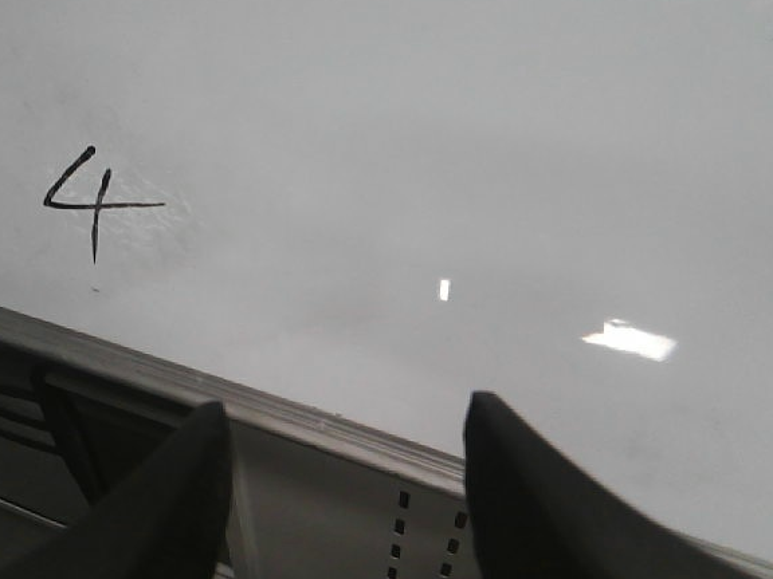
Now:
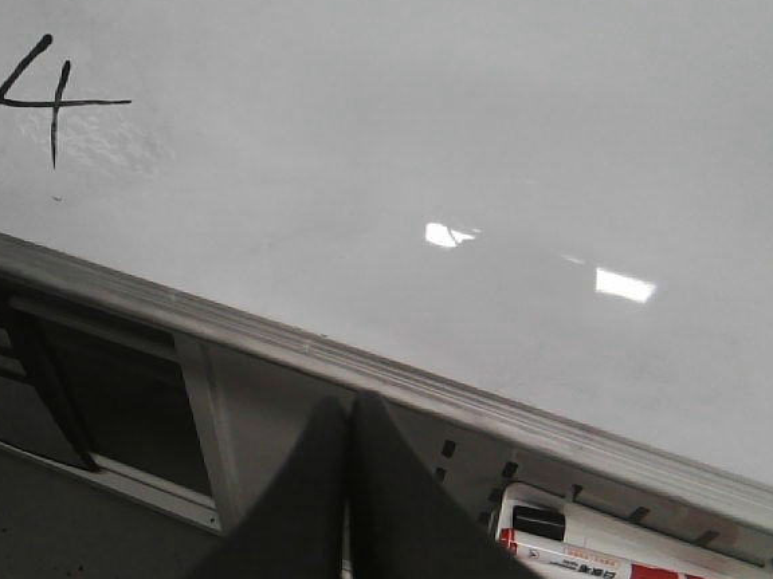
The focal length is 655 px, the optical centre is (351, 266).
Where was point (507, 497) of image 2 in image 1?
hidden
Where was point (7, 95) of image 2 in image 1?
[53, 199]
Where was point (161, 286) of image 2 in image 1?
[189, 369]
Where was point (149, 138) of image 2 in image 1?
[180, 235]
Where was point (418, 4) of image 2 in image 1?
[417, 119]
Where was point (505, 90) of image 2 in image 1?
[497, 192]
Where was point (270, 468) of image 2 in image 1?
[288, 538]
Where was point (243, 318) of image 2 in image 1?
[263, 398]
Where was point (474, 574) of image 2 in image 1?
on the gripper
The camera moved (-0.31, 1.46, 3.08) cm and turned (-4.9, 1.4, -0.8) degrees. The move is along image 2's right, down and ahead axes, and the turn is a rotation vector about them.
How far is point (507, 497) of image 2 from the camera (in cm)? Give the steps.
Same point in image 1: hidden, so can't triangulate
Depth ~ 42.4 cm
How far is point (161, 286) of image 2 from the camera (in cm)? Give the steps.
Same point in image 1: (189, 369)
Lens distortion: small
With the camera's turn undone = (189, 369) rotated by (4.9, -1.4, 0.8) degrees = (173, 310)
Shift in y = 310 - 286 = 24 px
Pixels from centre = 310 - 266 = 44 px
Depth = (focal length * move down - pixels from centre * move ahead) / shift = (655 * 1.46 - 44 * 3.08) / 24 = (956.3 - 135.52) / 24 = 820.78 / 24 = 34.2 cm
